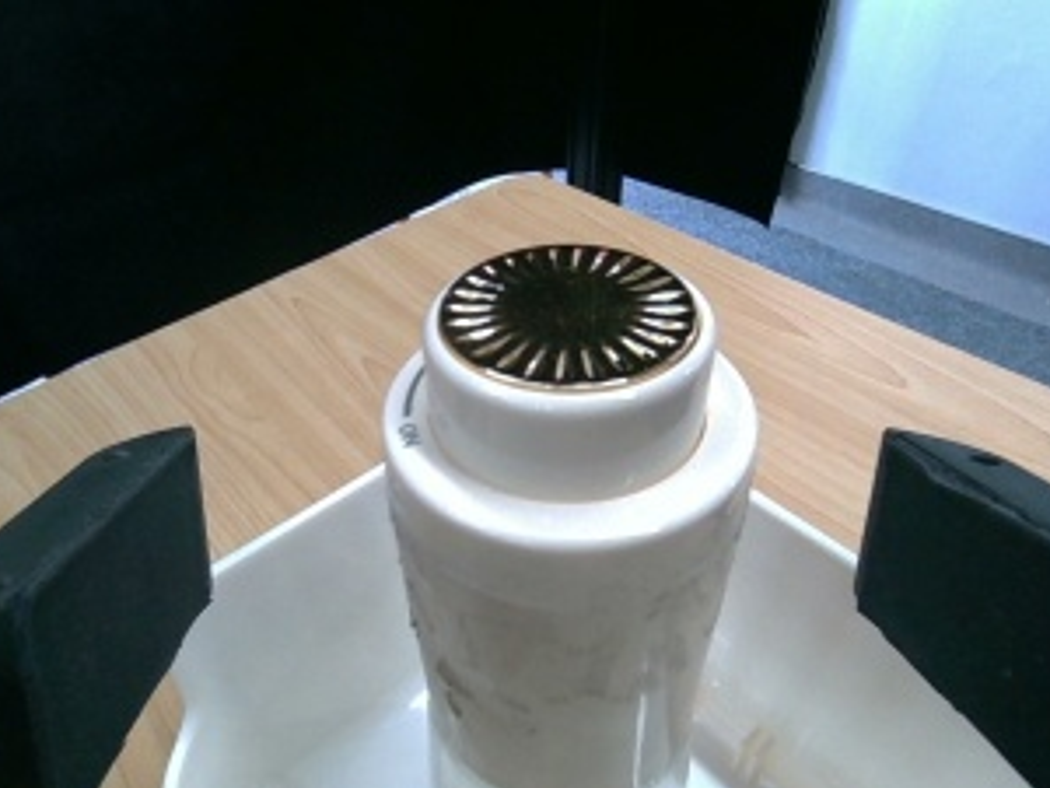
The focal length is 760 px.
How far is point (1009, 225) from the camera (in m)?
1.41
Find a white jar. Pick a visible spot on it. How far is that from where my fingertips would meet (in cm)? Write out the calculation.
Where the fingertips would meet: pixel (523, 478), depth: about 11.2 cm
White jar: pixel (565, 541), depth: about 7.7 cm
Forward = object depth - fingertip depth = 7.7 - 11.2 = -3.5 cm
Right of the fingertips: about 0.1 cm
Down from the fingertips: about 0.4 cm
Straight-line distance = sqrt(forward^2 + right^2 + down^2) = sqrt((-3.5)^2 + 0.1^2 + 0.4^2) = 3.5 cm
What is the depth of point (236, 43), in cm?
104.7
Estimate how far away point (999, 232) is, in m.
1.42
